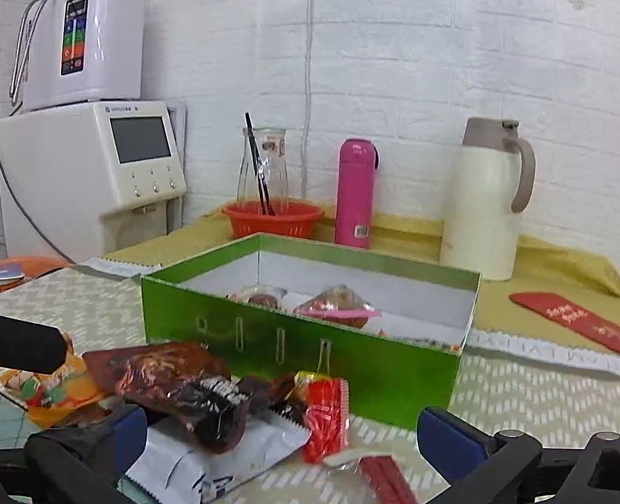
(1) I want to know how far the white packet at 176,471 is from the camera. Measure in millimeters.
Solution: about 207 millimeters
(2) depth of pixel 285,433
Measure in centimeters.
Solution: about 25.7 centimeters
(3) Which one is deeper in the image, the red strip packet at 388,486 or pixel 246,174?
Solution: pixel 246,174
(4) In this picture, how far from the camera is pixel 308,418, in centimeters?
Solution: about 27.6 centimeters
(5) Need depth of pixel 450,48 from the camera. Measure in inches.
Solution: about 28.3 inches
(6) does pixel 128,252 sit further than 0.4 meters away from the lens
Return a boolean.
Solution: true
